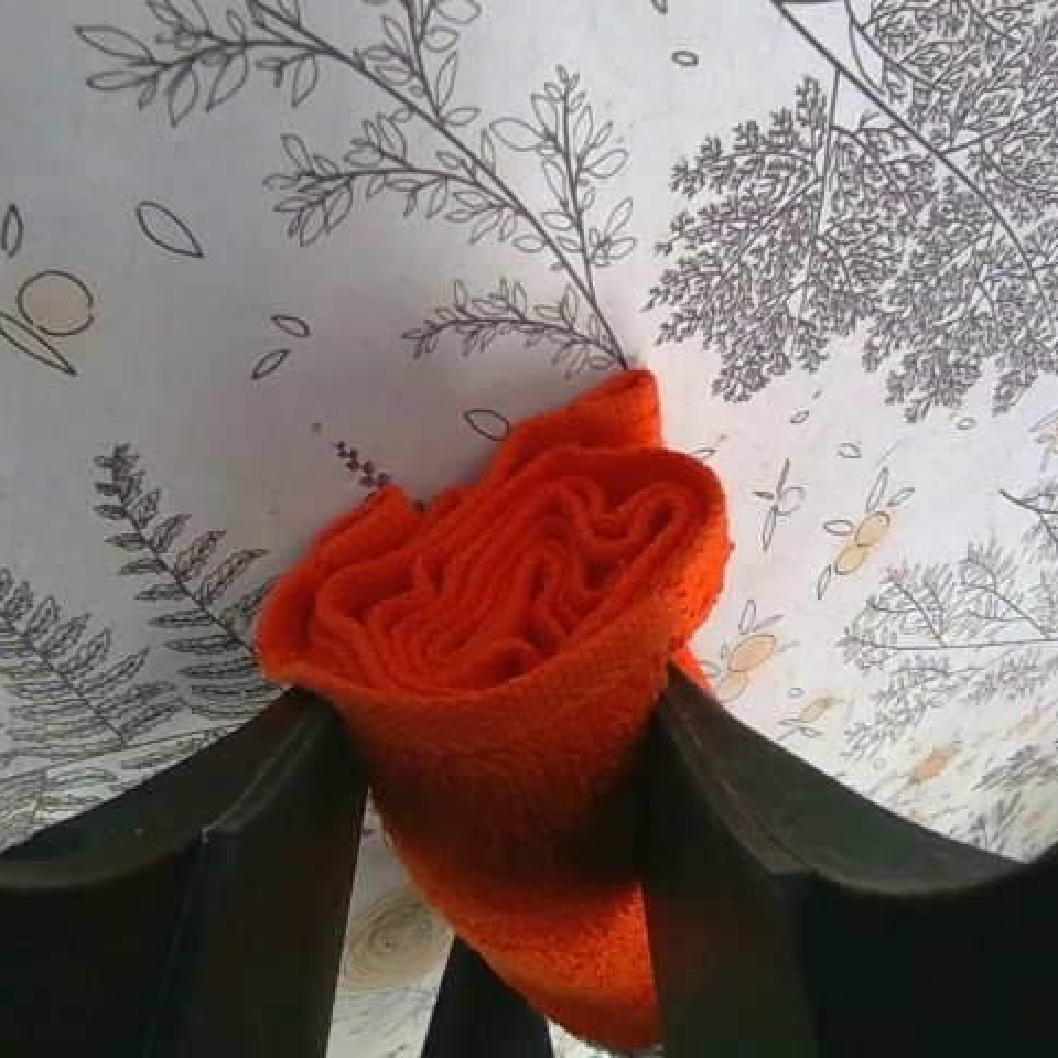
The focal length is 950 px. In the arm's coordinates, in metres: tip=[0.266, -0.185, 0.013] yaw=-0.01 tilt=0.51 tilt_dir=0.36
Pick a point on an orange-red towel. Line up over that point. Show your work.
Orange-red towel: at (486, 618)
Going straight down, the gripper lands at: (496, 663)
Error right in the image: about -0.006 m
Error up in the image: about 0.020 m
Image right, in the arm's axes = (cos(yaw), sin(yaw)) = (cos(-0.01), sin(-0.01)) = (1.000, -0.010)
Image up, in the arm's axes = (-sin(yaw), cos(yaw)) = (0.010, 1.000)
Move = error right * image right + error up * image up = -0.006 * (1.000, -0.010) + 0.020 * (0.010, 1.000) = (-0.006, 0.020) m
Goal = tip + move = (0.266, -0.185) + (-0.006, 0.020) = (0.260, -0.165) m
Distance to move = sqrt((-0.006)^2 + 0.020^2) = 0.021 m
Lined up before the move (within 0.02 m)? 0.021 >= 0.02, so no
